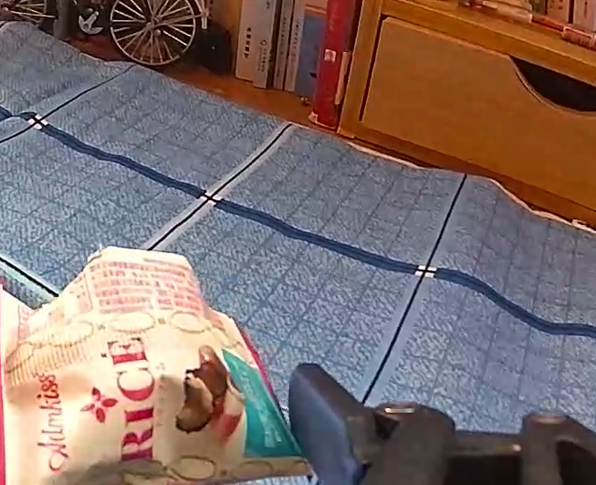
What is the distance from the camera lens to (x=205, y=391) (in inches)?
4.60

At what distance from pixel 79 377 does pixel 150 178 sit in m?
0.23

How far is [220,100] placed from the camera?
0.41m

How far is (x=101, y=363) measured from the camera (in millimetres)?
113

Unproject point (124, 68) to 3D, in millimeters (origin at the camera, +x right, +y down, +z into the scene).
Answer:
(-110, -113, 420)

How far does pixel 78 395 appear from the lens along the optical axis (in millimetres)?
109

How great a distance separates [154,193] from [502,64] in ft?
0.67

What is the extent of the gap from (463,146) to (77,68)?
24.6cm

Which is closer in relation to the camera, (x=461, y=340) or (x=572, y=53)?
(x=461, y=340)

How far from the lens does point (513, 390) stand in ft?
0.83

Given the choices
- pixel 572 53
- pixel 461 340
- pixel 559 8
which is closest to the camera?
pixel 461 340

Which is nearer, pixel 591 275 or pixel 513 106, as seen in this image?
pixel 591 275

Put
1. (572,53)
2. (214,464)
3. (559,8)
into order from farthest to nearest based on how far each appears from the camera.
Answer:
(559,8)
(572,53)
(214,464)

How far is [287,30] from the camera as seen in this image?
17.47 inches

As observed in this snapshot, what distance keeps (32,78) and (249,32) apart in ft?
0.50

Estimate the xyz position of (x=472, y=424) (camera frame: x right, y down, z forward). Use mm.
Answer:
(64, 64, 232)

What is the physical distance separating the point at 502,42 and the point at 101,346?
31.7 cm

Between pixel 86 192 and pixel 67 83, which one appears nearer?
pixel 86 192

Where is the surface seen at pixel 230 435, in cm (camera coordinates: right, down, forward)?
(-1.1, 3.4, 11.7)

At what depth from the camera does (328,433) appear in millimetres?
104

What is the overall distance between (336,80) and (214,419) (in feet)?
1.07

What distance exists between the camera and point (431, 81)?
1.256 feet

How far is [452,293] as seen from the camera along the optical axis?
0.949 feet
